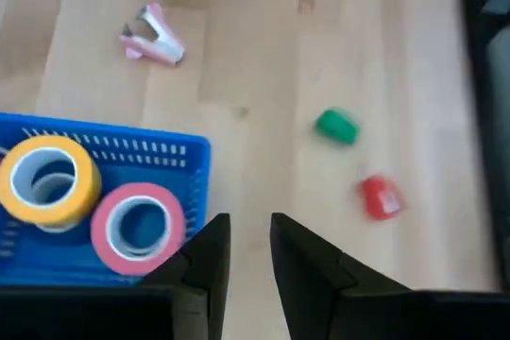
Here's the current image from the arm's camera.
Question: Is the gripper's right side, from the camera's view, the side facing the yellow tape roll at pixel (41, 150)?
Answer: no

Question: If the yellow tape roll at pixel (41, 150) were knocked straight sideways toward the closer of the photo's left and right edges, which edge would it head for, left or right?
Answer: left

